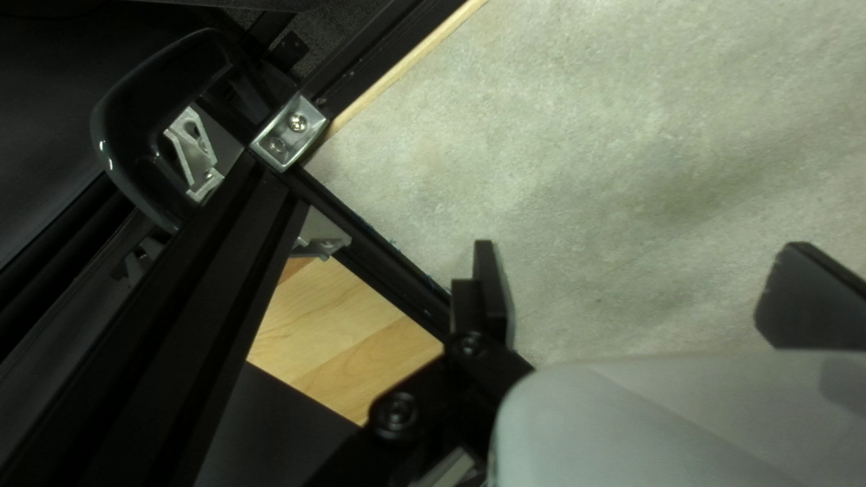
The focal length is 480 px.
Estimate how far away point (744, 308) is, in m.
0.311
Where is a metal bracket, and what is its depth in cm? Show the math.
Pixel: (296, 126)
Opposite edges: (265, 159), (315, 106)
Apparent span = √((315 - 265)² + (159 - 106)²) = 73 px
Actual span ≈ 3.4 cm
Distance = focal length × actual span / apparent span = 480 × 3.4 / 73 = 22.4 cm
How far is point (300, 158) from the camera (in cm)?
23.9
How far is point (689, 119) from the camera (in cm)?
23.1
